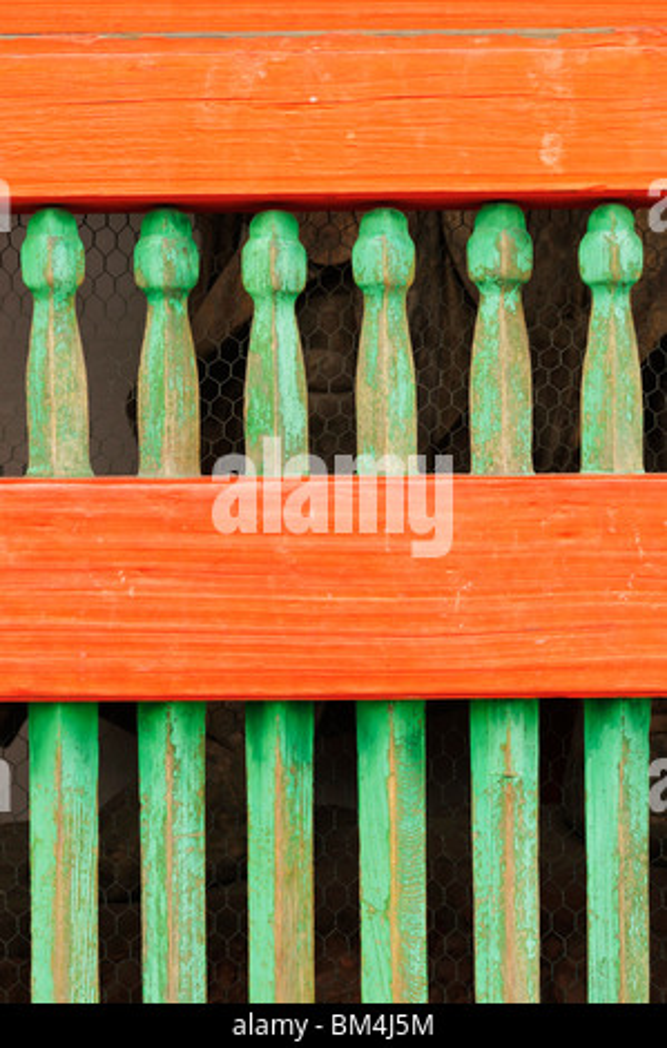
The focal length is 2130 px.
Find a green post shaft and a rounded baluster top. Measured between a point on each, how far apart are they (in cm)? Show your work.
Green post shaft: at (61, 723), depth: about 154.8 cm
Rounded baluster top: at (52, 253), depth: about 155.4 cm
Offset across the image: about 34.4 cm
Depth offset = 155.4 - 154.8 = 0.6 cm
Straight-line distance = sqrt(offset across the image^2 + depth offset^2) = sqrt(34.4^2 + 0.6^2) = 34.4 cm
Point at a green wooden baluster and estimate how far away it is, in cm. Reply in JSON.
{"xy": [503, 719], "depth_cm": 155.2}
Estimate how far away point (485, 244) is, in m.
1.560
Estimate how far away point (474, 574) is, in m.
1.514
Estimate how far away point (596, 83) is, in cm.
153.4
